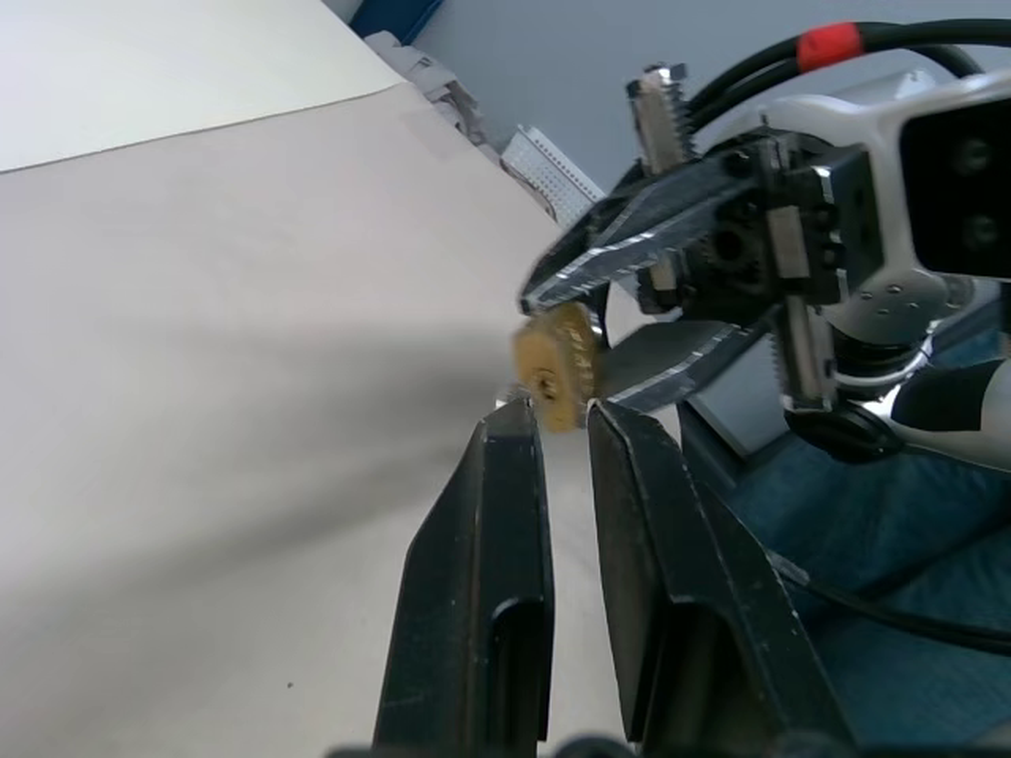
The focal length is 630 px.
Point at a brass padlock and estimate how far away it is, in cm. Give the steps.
Position in the image: (556, 343)
Edges: (555, 308), (555, 430)
Apparent size = 430 - 308 = 122 px
Real size ≈ 2.6 cm
Depth = focal length * real size / apparent size = 630 * 2.6 / 122 = 13.4 cm
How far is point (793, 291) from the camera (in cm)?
16.2
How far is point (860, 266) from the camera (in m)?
0.158
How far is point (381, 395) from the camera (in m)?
0.292
